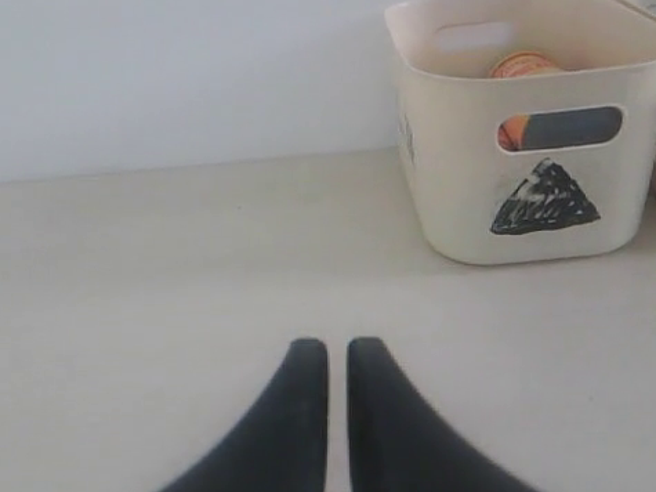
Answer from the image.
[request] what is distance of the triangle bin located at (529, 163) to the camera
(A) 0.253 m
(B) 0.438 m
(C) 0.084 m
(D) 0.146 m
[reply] B
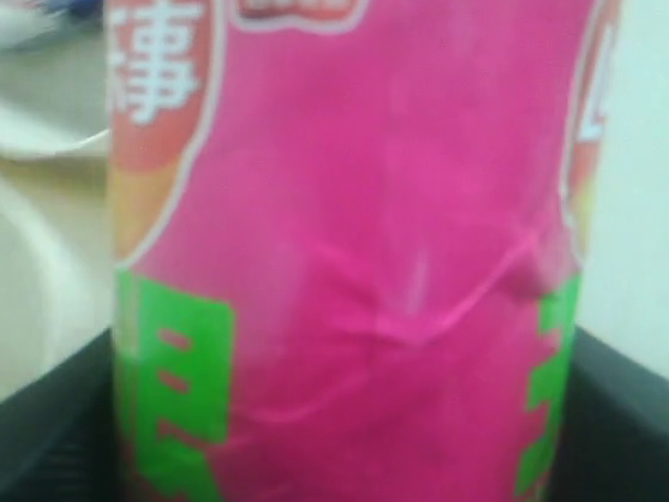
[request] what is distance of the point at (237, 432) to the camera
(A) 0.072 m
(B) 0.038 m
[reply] A
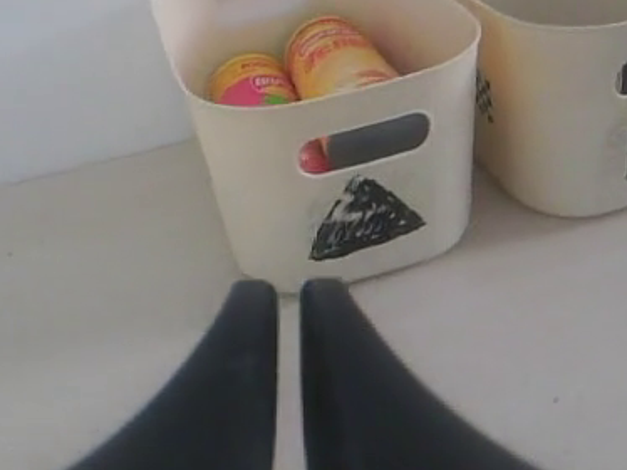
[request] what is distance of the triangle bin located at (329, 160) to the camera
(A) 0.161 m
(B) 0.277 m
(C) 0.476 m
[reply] C
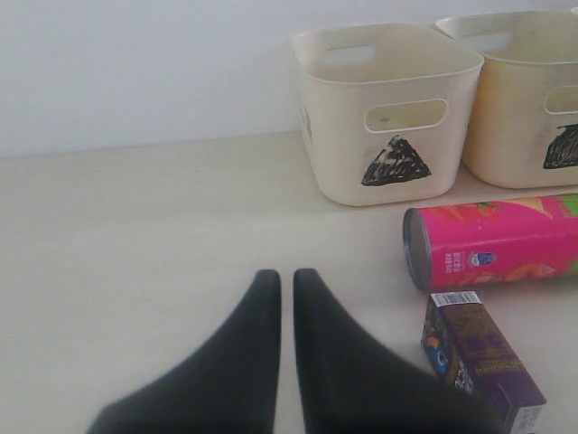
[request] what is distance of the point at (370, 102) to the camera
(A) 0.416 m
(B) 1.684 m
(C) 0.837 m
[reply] A
